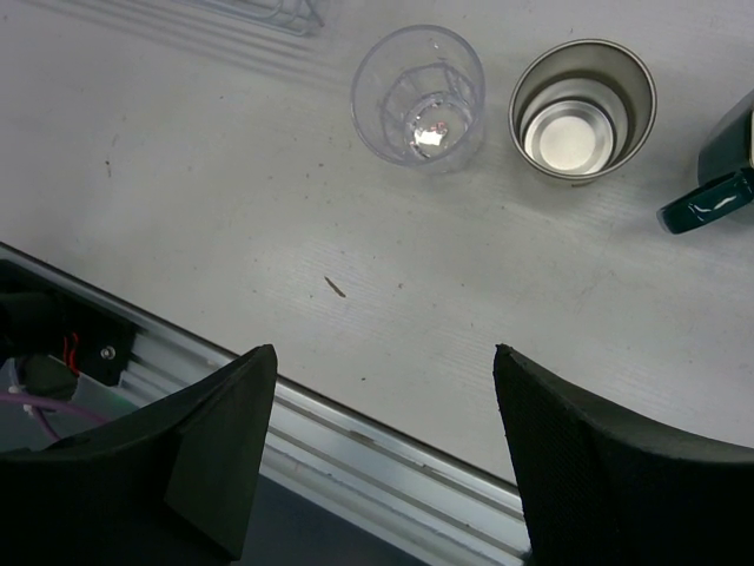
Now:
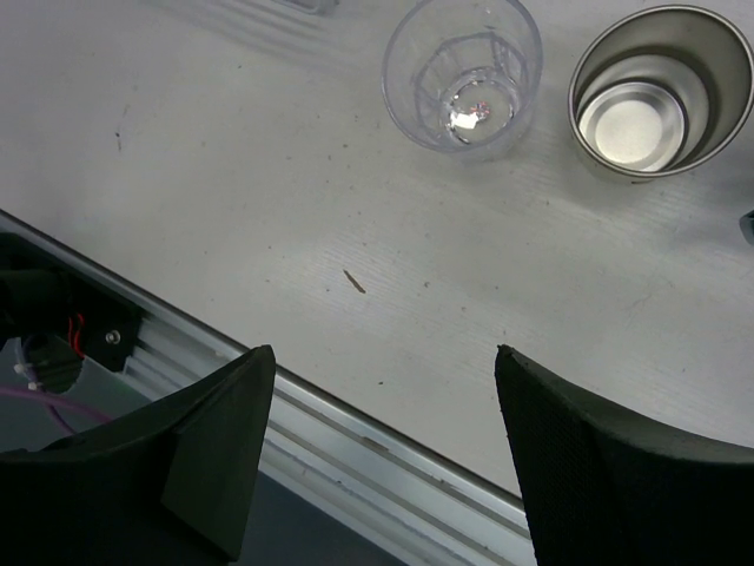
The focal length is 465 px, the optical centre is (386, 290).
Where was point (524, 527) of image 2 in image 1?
[503, 505]
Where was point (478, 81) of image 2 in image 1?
[437, 104]
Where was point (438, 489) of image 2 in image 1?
[422, 474]
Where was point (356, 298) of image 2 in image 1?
[337, 302]
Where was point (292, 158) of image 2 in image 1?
[273, 178]
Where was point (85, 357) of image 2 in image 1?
[80, 374]
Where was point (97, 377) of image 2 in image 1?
[92, 393]
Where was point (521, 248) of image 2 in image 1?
[482, 248]
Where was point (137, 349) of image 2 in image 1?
[131, 363]
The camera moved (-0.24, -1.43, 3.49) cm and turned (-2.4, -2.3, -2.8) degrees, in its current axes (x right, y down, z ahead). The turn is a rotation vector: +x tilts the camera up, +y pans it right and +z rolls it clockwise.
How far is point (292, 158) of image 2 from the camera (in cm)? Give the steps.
Same point in image 1: (273, 178)
Lens distortion: small
Without the rotation = (273, 178) rotated by (2.4, 2.3, 2.8) degrees = (298, 153)
Shift in x = 298 - 292 = 6 px, too small to triangulate
Depth by eye ~ 36.6 cm
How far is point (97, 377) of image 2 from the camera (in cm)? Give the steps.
Same point in image 1: (92, 393)
Lens distortion: small
Without the rotation = (92, 393) rotated by (2.4, 2.3, 2.8) degrees = (116, 357)
Shift in y = 357 - 377 = -20 px
Pixels from centre = 357 - 290 = 67 px
Depth = (focal length * move down - pixels from centre * move ahead) / shift = (465 * (-1.43) - 67 * 3.49) / (-20) = (-664.95 - 233.83) / (-20) = -898.78 / (-20) = 44.9 cm
